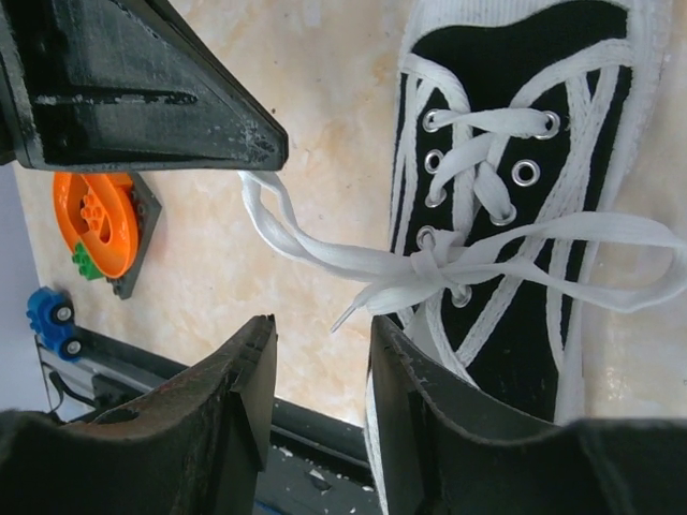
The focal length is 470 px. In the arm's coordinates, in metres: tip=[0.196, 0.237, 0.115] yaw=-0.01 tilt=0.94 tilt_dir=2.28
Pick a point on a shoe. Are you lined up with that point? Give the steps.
Shoe: at (530, 72)
Where the gripper would land, going straight down: (369, 306)
Gap right in the image ≈ 0.040 m
Gap up in the image ≈ 0.078 m
Image right, in the arm's axes = (cos(yaw), sin(yaw)) = (cos(-0.01), sin(-0.01)) = (1.000, -0.010)
Image up, in the arm's axes = (-sin(yaw), cos(yaw)) = (0.010, 1.000)
Move = gap right × image right + gap up × image up = 0.040 × (1.000, -0.010) + 0.078 × (0.010, 1.000) = (0.041, 0.078) m
Goal = tip + move = (0.196, 0.237) + (0.041, 0.078) = (0.237, 0.315) m
Distance to move = √(0.041² + 0.078²) = 0.088 m
Lined up (within 0.02 m)? 0.088 ≥ 0.02, so no
